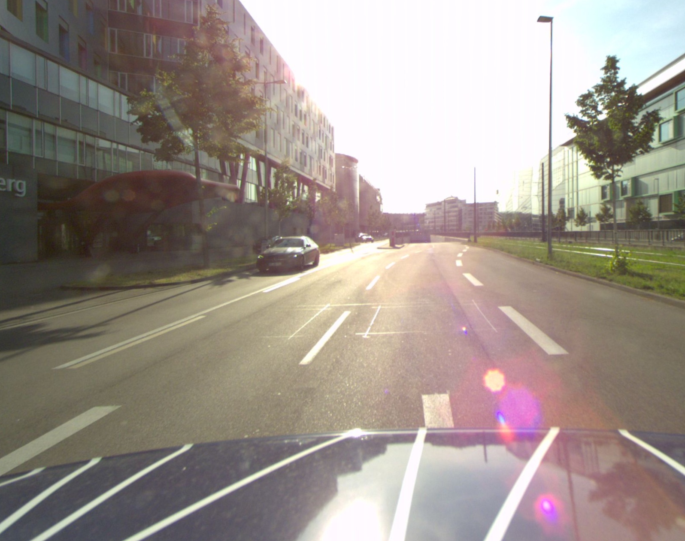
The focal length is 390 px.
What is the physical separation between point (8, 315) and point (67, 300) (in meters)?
1.91

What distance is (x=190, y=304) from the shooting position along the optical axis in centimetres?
1073

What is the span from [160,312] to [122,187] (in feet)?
65.1

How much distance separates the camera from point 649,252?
21.0 metres

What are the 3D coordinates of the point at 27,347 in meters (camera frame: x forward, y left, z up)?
(7.54, 4.79, -1.15)

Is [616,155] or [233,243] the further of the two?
[233,243]

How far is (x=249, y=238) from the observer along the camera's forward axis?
163 ft

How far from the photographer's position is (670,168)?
47.7 m

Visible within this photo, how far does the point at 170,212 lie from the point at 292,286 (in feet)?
90.7

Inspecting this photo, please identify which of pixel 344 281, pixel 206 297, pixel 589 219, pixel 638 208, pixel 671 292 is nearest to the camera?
pixel 671 292

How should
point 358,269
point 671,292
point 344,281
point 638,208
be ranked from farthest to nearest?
1. point 638,208
2. point 358,269
3. point 344,281
4. point 671,292

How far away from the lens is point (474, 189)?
145ft

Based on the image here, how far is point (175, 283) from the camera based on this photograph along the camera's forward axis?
572 inches

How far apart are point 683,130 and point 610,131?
184 ft

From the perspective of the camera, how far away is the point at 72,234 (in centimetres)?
2959

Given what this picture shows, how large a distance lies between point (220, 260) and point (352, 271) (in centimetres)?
1213

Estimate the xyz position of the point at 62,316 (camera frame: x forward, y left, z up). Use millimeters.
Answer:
(10062, 5793, -904)

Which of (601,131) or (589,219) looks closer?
(601,131)

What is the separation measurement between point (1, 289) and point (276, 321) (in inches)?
464

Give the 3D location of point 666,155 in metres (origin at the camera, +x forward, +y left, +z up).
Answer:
(48.37, -48.46, 16.96)

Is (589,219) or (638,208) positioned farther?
(589,219)

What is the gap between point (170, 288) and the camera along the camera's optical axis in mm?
13698

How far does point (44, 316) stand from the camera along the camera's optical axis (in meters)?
10.1
